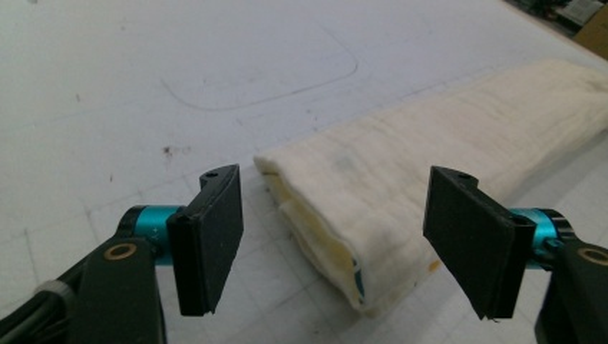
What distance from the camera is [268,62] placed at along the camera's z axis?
21.7 centimetres

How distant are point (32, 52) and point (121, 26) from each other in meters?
0.053

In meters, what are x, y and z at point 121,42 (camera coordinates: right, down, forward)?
(-0.116, -0.082, 0.195)

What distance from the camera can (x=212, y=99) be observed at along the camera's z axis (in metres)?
0.182

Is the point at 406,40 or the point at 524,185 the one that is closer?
the point at 524,185

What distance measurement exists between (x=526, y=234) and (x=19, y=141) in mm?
190

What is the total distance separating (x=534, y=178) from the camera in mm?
204

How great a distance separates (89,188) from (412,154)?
14.6 cm

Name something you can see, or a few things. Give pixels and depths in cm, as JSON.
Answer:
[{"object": "folded cream cloth", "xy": [373, 208], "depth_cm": 12.6}]

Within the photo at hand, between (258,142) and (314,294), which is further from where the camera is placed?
(258,142)

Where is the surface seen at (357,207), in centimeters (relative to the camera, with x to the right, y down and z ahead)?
(2.1, 1.4, 12.5)

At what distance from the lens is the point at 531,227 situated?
2.58 inches

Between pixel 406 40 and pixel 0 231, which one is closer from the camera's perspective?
pixel 0 231

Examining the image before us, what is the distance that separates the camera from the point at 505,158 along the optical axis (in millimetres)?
167

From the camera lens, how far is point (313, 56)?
0.771 ft

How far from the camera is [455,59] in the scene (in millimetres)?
287

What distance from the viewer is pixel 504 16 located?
15.82 inches

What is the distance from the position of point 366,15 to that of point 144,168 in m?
0.258
